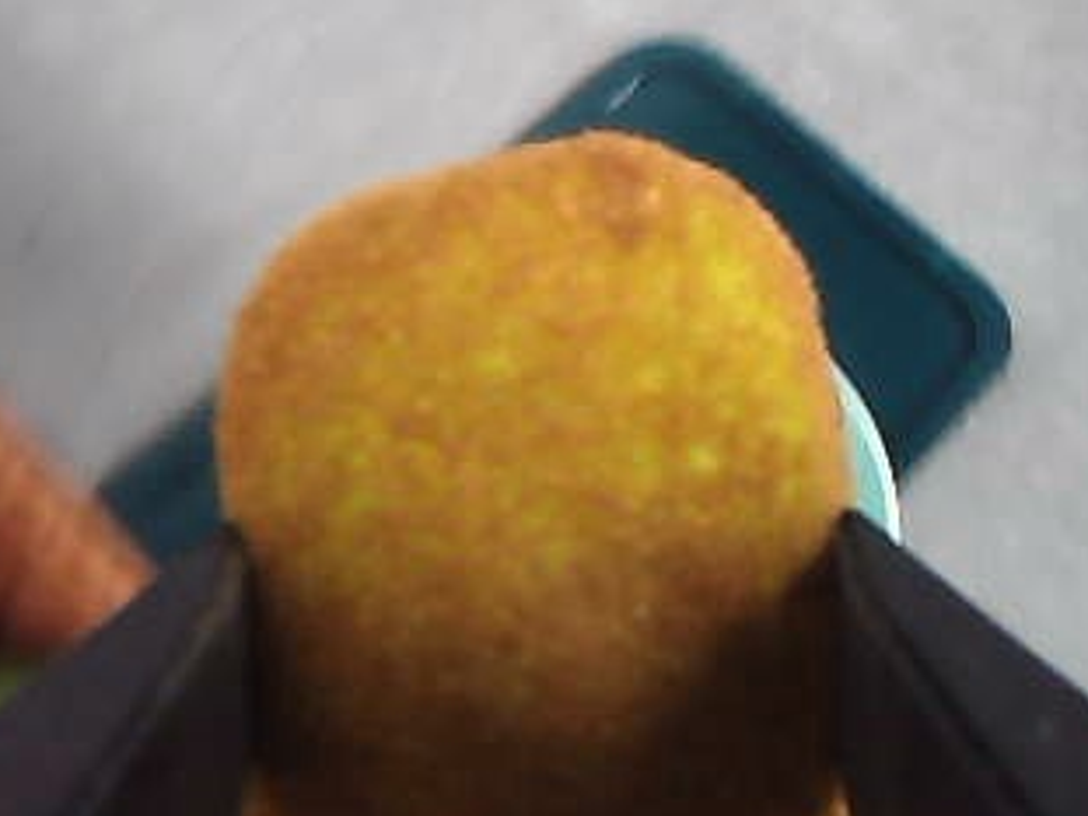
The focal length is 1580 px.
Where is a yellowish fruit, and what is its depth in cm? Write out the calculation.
Location: (544, 551)
Edges: (257, 577), (806, 577)
Apparent size = 806 - 257 = 549 px
Actual size ≈ 4.0 cm
Distance = focal length * actual size / apparent size = 1580 * 4.0 / 549 = 11.5 cm
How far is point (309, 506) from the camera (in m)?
0.11
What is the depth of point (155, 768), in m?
0.09
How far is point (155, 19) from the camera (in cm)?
53.3
